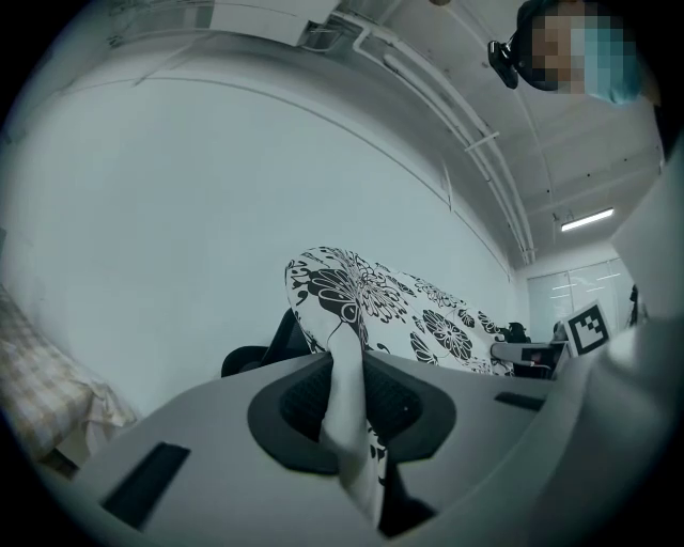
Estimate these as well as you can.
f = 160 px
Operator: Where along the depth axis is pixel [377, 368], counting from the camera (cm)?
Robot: 7.8
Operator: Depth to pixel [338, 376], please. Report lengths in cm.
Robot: 8.7
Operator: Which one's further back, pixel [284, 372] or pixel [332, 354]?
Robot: pixel [332, 354]
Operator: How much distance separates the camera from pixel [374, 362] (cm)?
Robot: 8.5
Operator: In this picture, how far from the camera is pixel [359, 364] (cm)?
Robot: 9.3
